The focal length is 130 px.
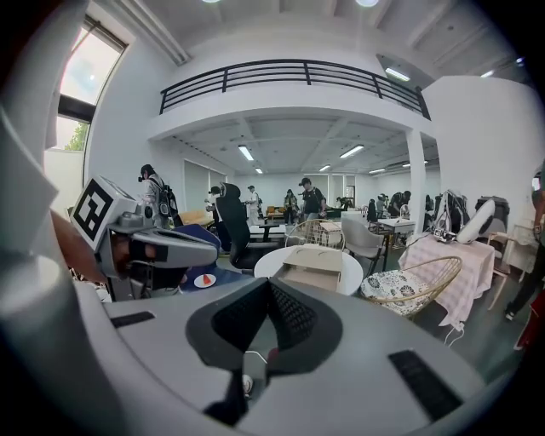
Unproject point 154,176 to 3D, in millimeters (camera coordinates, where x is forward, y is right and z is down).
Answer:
(1484, -1744, -592)

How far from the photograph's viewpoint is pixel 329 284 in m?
0.399

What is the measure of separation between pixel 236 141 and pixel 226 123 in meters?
0.886

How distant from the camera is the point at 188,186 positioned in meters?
3.364

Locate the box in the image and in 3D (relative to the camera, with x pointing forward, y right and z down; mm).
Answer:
(313, 266), at (486, 171, 205)

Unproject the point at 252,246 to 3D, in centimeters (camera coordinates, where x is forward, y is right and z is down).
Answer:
(94.7, -14.2, 22.8)

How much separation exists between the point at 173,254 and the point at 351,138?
421.9 centimetres

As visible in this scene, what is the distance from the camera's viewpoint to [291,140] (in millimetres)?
3286

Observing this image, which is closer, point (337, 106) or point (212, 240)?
point (212, 240)

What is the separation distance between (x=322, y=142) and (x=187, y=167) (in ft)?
12.880

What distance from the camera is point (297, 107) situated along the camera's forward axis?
1.572 metres

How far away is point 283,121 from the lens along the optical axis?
238.1 cm

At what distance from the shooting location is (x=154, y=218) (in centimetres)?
143.7

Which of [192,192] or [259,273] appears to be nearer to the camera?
[259,273]

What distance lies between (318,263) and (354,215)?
4.888 metres

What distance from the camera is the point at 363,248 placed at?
1040mm

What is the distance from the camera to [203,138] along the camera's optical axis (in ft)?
9.318

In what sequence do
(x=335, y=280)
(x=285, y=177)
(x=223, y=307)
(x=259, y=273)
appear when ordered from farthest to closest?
(x=285, y=177) > (x=259, y=273) > (x=335, y=280) > (x=223, y=307)
